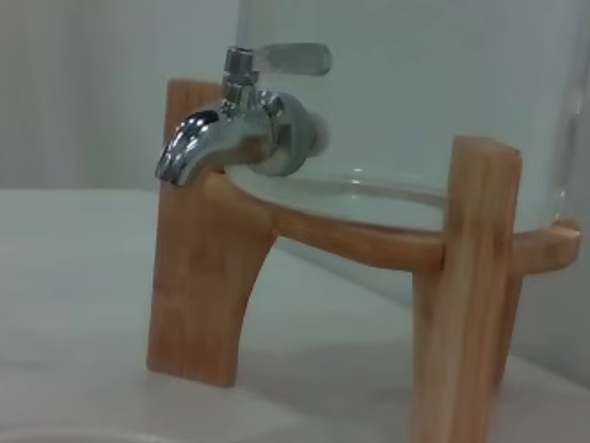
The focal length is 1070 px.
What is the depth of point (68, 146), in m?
1.072
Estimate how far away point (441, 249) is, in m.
0.403
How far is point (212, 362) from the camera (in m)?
0.520
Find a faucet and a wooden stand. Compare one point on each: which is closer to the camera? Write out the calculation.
Faucet: pixel (258, 128), depth ≈ 41.4 cm
Wooden stand: pixel (219, 232), depth ≈ 49.9 cm
Compare the depths: 41.4 < 49.9
Answer: faucet
